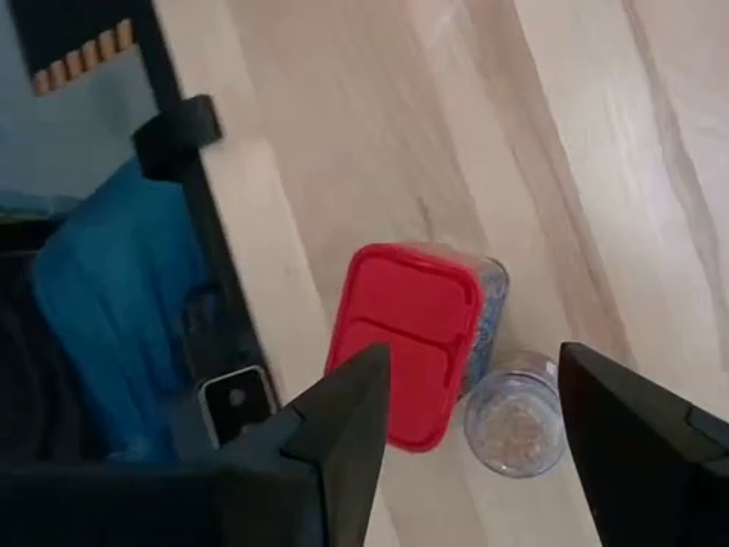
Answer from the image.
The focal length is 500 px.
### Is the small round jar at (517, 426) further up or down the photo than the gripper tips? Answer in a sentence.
The small round jar at (517, 426) is further down in the photo.

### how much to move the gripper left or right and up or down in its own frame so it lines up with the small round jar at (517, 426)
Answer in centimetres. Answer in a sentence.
The gripper should go 2.1 centimetres to the right and 5.8 centimetres down.

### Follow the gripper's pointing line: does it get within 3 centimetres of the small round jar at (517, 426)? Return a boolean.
false

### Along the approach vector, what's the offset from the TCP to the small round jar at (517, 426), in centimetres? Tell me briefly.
The small round jar at (517, 426): 5.1 centimetres.

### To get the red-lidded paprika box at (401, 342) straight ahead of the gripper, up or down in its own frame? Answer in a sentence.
Move down.

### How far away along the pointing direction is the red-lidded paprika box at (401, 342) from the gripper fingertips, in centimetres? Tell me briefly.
Close to 5.0 centimetres.

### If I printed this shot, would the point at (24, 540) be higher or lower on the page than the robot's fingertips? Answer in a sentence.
The point at (24, 540) is lower in the shot.

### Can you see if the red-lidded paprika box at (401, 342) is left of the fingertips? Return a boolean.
true

